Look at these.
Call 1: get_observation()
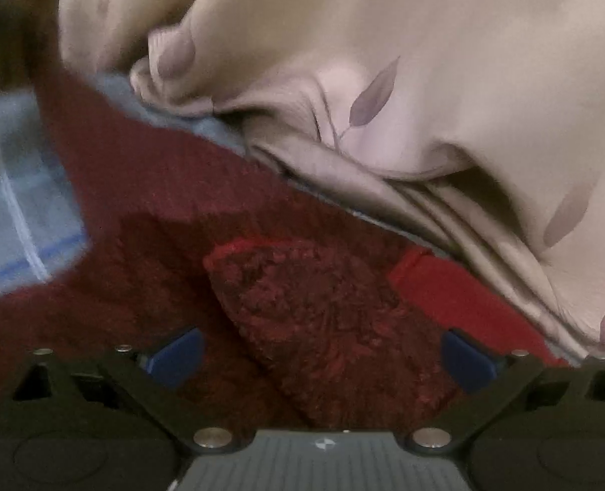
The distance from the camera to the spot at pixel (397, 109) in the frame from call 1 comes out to 32.8 cm.
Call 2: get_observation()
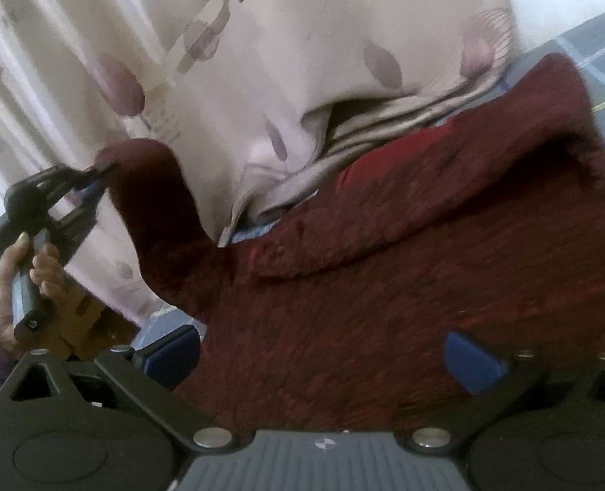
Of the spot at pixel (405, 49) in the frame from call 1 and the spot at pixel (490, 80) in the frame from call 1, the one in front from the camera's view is the spot at pixel (490, 80) in the frame from call 1.
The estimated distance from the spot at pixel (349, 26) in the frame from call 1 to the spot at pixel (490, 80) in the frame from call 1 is 21.3 cm.
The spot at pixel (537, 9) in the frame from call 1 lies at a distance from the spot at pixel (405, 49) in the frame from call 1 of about 16.0 cm.
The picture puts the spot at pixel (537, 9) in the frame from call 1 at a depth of 18.4 cm.
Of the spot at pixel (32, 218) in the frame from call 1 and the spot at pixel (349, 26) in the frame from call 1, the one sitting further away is the spot at pixel (349, 26) in the frame from call 1.
